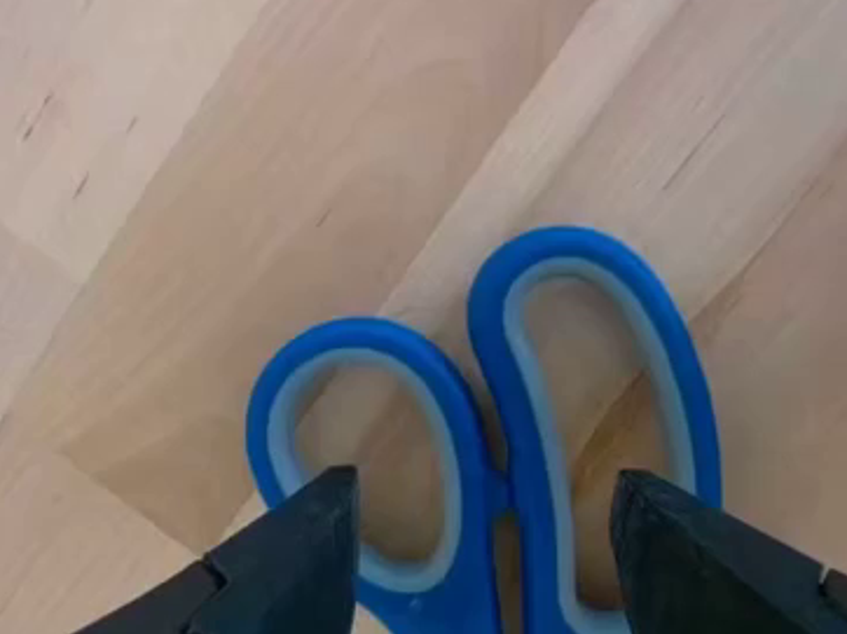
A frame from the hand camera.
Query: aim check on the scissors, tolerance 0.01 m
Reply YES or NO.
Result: NO
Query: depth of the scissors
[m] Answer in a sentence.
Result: The camera is 0.124 m from the scissors.
